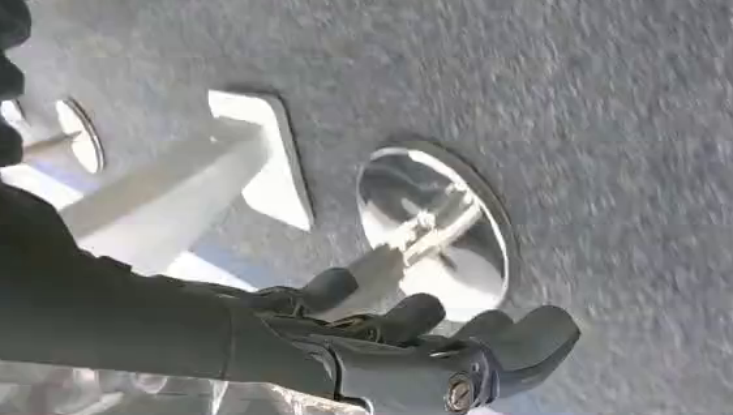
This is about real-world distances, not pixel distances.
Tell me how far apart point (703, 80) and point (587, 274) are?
1.149 feet

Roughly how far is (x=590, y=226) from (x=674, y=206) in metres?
0.130

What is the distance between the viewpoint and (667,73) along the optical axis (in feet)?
2.053

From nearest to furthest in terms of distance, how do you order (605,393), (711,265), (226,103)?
1. (711,265)
2. (605,393)
3. (226,103)

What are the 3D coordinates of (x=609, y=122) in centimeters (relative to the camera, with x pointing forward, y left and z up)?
(70.5, -31.3, 11.0)

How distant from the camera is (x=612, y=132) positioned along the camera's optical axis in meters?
0.708

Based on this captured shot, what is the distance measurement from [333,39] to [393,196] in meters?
0.306

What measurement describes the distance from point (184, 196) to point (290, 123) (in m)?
0.270

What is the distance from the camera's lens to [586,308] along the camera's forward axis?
0.883m

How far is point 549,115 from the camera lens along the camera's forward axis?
0.764 m

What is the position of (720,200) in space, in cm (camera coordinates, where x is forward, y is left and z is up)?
(65.0, -42.4, 0.8)

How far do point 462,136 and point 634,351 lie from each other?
0.429 metres

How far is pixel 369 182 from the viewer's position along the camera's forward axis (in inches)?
42.91

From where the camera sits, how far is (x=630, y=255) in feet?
2.550

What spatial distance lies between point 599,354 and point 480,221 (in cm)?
29.2

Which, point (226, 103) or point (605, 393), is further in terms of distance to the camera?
point (226, 103)

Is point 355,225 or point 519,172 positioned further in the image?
point 355,225

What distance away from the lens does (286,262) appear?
156.5 centimetres

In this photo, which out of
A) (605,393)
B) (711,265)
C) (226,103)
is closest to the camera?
(711,265)

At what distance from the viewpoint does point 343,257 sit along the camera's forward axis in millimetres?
1337

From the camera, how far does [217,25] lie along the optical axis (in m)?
1.259

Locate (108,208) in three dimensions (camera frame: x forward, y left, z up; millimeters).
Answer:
(1082, 480, 0)

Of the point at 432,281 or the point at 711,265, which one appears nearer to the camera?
the point at 711,265
